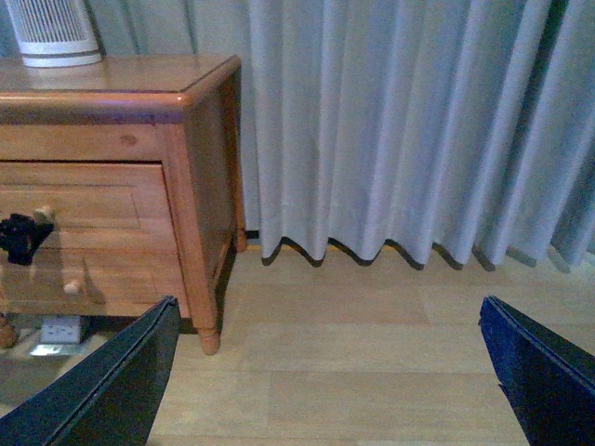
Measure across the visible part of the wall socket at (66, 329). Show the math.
Physical size ~ 8.4 cm
Opposite edges: (41, 329), (85, 329)
Apparent size = 85 - 41 = 44 px
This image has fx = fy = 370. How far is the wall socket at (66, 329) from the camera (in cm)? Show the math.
Depth = focal length * physical size / apparent size = 370 * 8.4 / 44 = 70.6 cm
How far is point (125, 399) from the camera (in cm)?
7.5
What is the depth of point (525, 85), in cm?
73.5
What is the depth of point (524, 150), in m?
0.811
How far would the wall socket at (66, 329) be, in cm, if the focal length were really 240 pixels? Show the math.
Depth = focal length * physical size / apparent size = 240 * 8.4 / 44 = 45.8 cm
